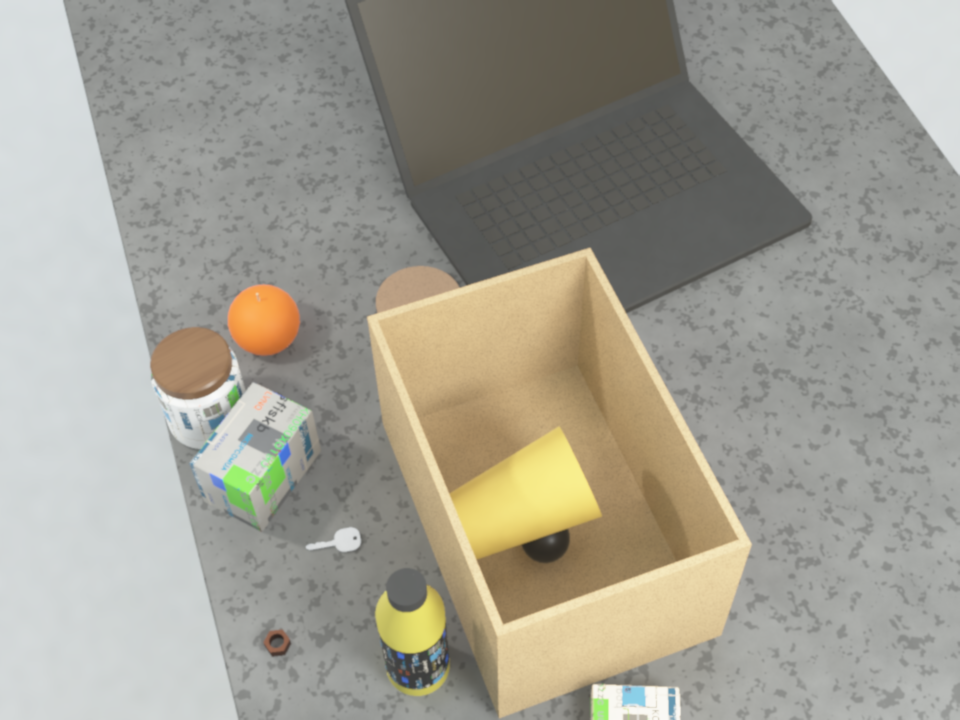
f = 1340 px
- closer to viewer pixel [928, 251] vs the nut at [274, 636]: The nut at [274, 636].
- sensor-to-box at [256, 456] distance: 115cm.
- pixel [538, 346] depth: 123cm.
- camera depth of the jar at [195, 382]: 116cm.
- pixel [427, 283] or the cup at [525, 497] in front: The cup at [525, 497].
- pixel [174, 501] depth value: 207cm.
